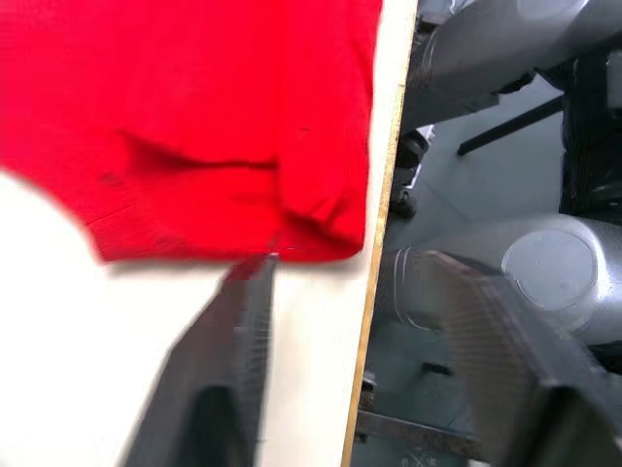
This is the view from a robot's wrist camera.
**Work out how far the surface at (456, 103) is from the camera's viewpoint. Answer in a sentence.**
The camera sees the surface at (456, 103) at a depth of 42.3cm.

**Give me the depth of the surface at (486, 60). Answer in a sentence.**
The distance between the lens and the surface at (486, 60) is 36.0cm.

**Can you tell me whether the surface at (192, 354) or the surface at (28, 209) is closer to the camera? Answer in a sentence.**
From the camera's viewpoint, the closer of the surface at (192, 354) and the surface at (28, 209) is the surface at (192, 354).

**Any idea how far the surface at (486, 60) is from the surface at (15, 233)? Answer in a sentence.**
As the crow flies, the surface at (486, 60) to the surface at (15, 233) is 38.9cm.

